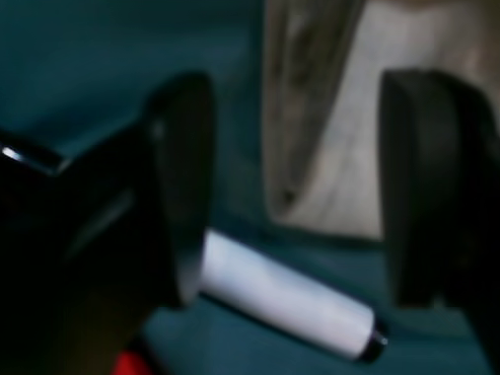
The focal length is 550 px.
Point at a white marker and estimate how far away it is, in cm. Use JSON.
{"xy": [289, 300], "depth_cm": 15.8}
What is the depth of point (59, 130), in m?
0.16
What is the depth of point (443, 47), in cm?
15.2
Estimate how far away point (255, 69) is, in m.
0.15
